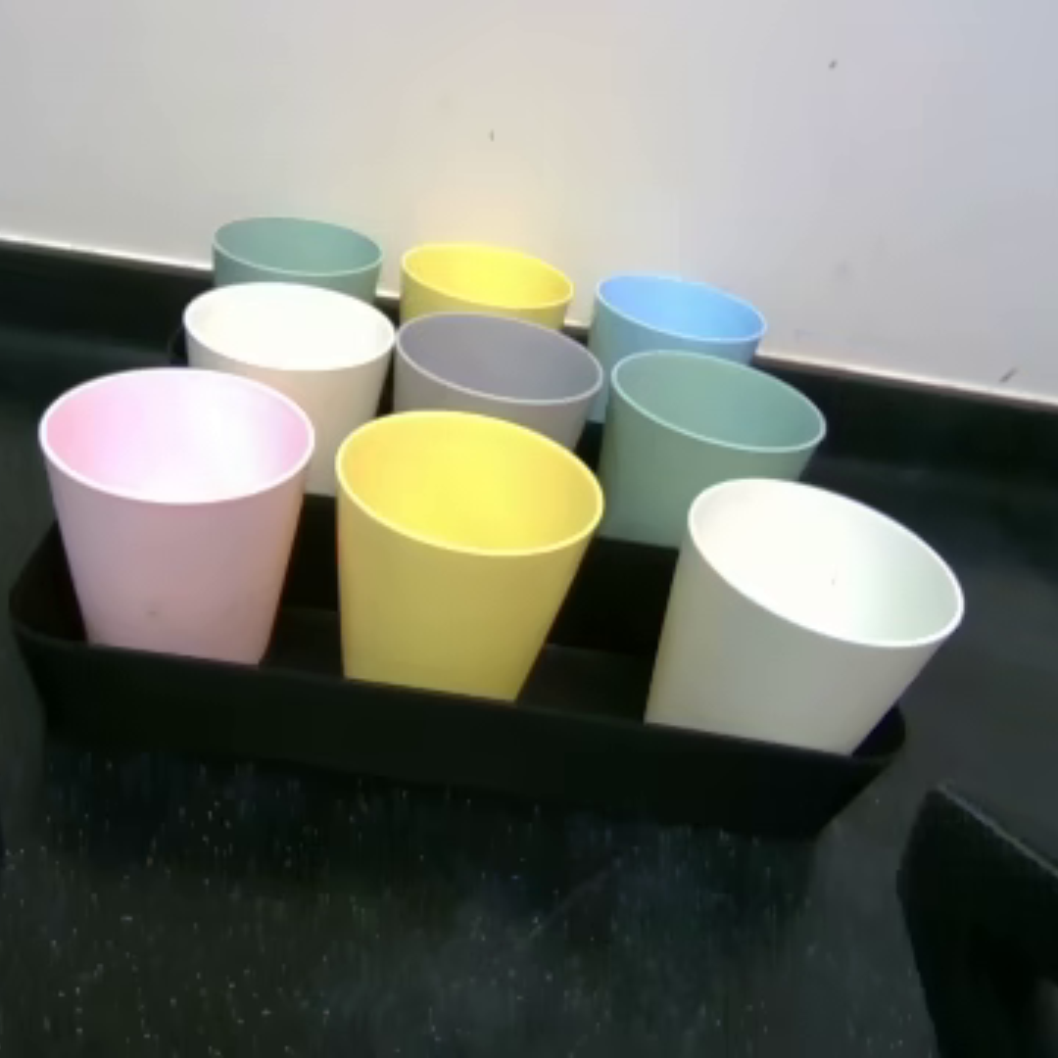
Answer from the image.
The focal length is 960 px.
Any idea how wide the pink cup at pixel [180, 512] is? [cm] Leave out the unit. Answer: 6.7
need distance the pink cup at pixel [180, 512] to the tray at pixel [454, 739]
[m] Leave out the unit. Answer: 0.100
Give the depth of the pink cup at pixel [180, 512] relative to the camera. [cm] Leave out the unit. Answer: 24.2
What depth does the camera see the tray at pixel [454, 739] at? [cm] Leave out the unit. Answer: 27.2
